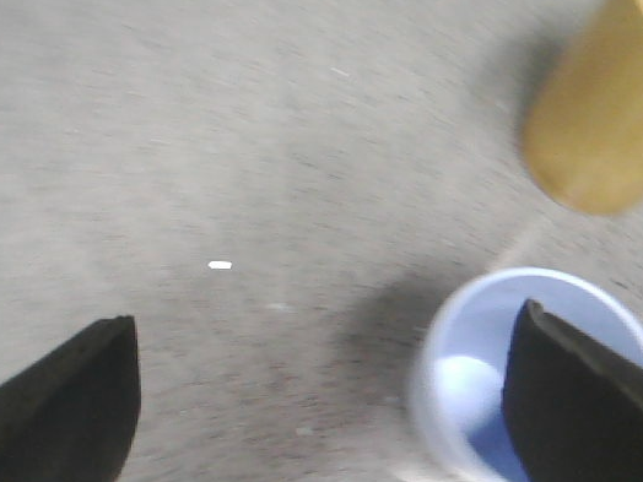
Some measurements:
Where along the depth axis is the spot at (x=558, y=356), counting from the camera? [inches]
Answer:
3.7
How far away from the viewer does the spot at (x=205, y=65) sit? [inches]
Answer:
13.8
For this image, determine the depth of the spot at (x=455, y=168). [inches]
Answer:
13.3
From this vantage point, how far off is the spot at (x=177, y=426)? [inches]
Answer:
11.3
What is the distance between the spot at (x=298, y=174) and the spot at (x=558, y=356), measured point to point? [inches]
Answer:
9.8
What is the distance between the camera and the spot at (x=298, y=174)? [inches]
Answer:
13.1
